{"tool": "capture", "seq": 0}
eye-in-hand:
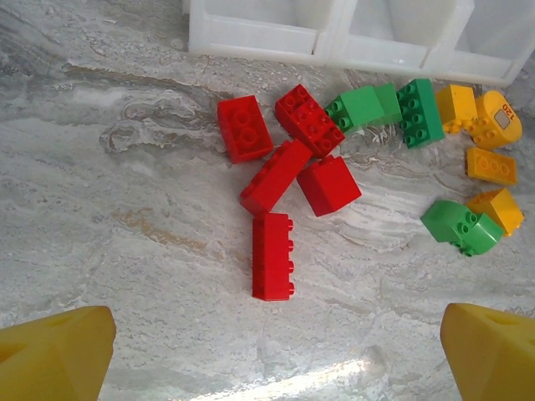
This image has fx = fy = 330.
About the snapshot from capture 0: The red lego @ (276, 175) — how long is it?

approximately 6.9 cm

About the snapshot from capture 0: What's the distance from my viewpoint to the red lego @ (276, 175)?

approximately 25.3 cm

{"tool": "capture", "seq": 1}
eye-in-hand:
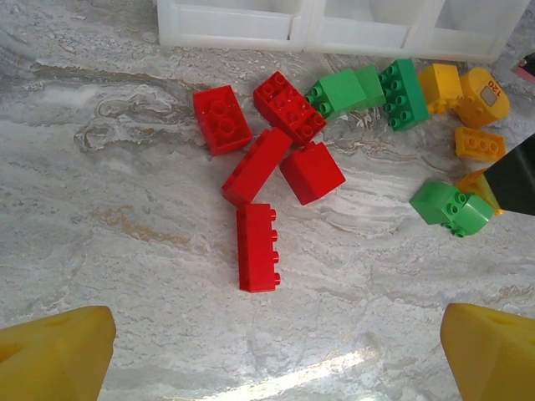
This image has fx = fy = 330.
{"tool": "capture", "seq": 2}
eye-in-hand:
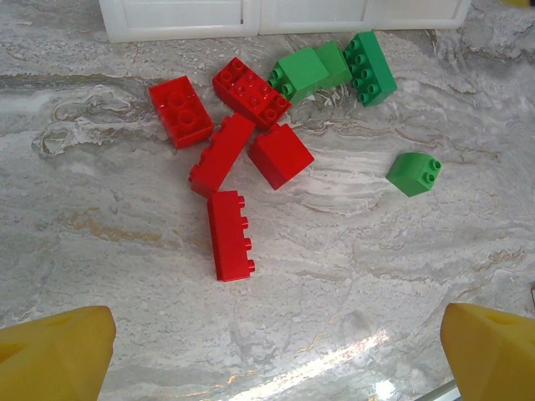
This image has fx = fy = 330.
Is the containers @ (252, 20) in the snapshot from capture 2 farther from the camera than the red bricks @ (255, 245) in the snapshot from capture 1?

yes

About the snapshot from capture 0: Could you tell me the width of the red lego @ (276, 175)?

approximately 2.5 cm

